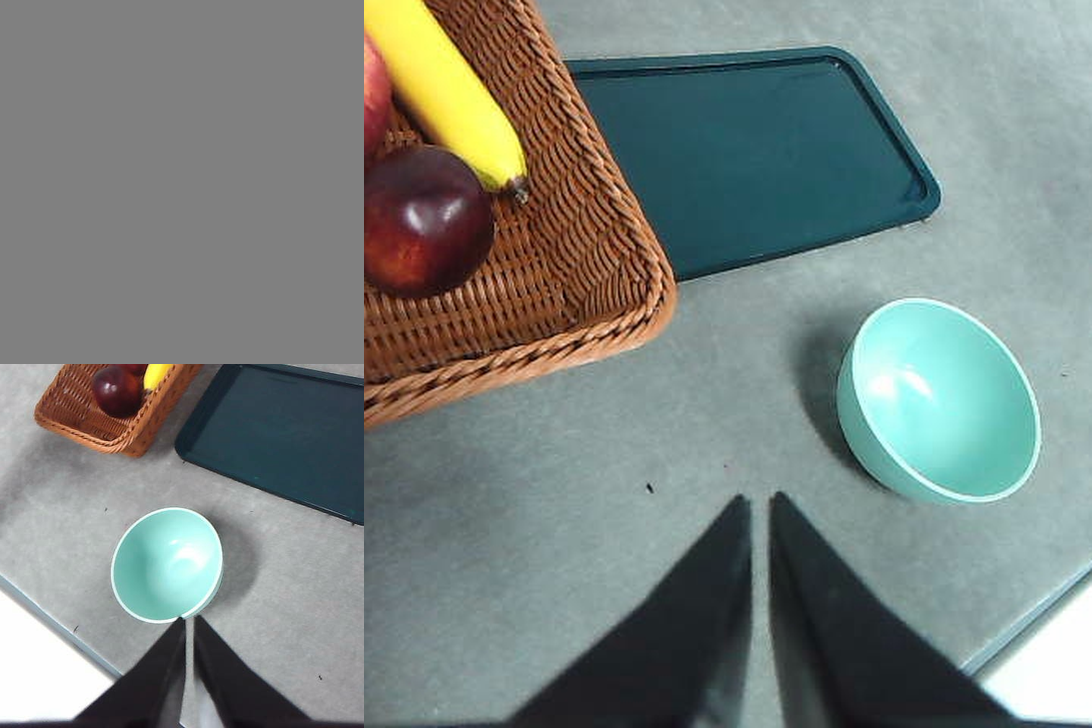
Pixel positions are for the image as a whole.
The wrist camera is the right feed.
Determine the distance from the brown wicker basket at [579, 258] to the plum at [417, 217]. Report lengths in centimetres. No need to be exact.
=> 9 centimetres
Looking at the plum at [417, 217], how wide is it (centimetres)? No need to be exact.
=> 7 centimetres
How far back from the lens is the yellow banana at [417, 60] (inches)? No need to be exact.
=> 14 inches
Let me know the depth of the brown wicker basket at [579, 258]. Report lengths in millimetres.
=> 380 millimetres
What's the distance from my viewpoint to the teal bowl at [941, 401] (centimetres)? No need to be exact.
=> 46 centimetres
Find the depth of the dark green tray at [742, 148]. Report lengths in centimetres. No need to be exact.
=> 50 centimetres
